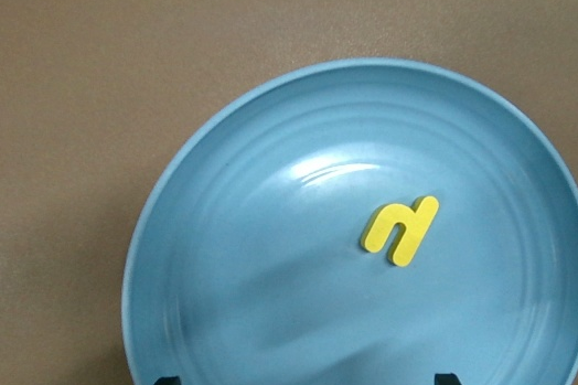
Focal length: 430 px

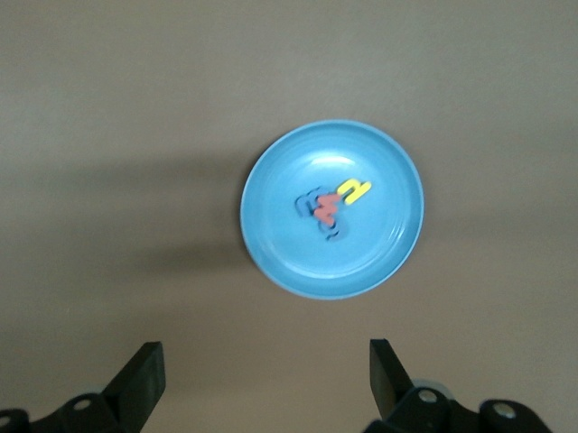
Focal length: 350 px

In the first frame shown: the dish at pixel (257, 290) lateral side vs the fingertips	left
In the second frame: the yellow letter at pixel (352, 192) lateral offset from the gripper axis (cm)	right: 8.2
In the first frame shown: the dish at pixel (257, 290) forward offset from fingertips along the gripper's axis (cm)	2.5
